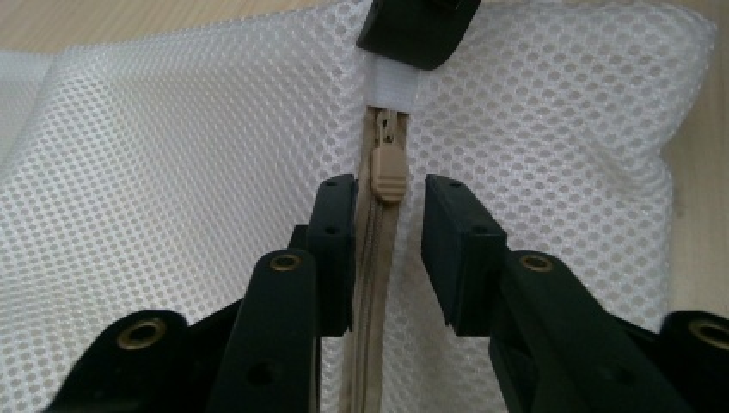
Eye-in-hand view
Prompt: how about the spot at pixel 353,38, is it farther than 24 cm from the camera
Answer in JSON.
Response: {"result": false}

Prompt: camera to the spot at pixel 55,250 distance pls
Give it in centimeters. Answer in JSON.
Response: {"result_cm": 15.5}

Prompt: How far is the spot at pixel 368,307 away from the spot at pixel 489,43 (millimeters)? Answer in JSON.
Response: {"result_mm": 86}

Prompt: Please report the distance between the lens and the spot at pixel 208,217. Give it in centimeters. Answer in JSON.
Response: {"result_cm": 14.7}

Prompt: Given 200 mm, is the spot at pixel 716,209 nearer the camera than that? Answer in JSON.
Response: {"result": true}

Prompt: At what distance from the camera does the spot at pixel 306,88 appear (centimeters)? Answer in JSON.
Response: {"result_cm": 11.9}

